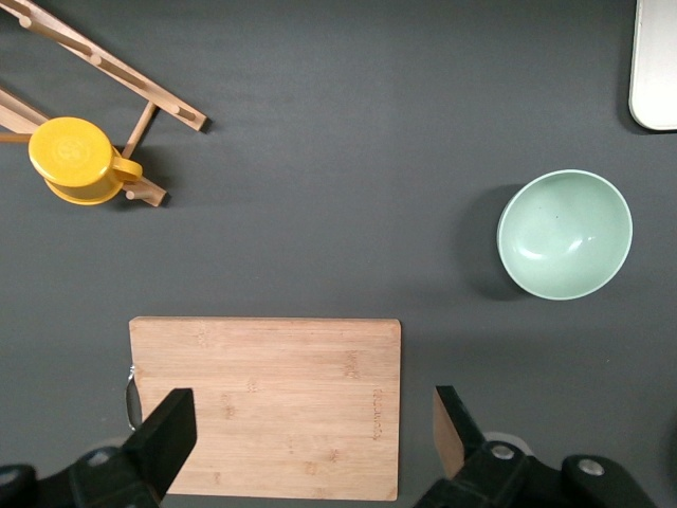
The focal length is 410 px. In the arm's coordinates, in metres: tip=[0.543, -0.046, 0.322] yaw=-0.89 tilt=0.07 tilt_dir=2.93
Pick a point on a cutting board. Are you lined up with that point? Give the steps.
Cutting board: at (264, 402)
Where the gripper would land: (349, 273)
Error right in the picture ≈ -0.106 m
Error up in the picture ≈ -0.160 m
Picture right, in the arm's axes = (cos(yaw), sin(yaw)) = (cos(-0.89), sin(-0.89)) = (0.629, -0.777)
Picture up, in the arm's axes = (-sin(yaw), cos(yaw)) = (0.777, 0.629)
Move = error right · picture right + error up · picture up = -0.106 · (0.629, -0.777) + (-0.160) · (0.777, 0.629) = (-0.191, -0.018) m
Goal = tip + move = (0.543, -0.046) + (-0.191, -0.018) = (0.352, -0.064) m
Length of the move = √((-0.191)² + (-0.018)²) = 0.192 m
Lined up (within 0.02 m)? 0.192 ≥ 0.02, so no
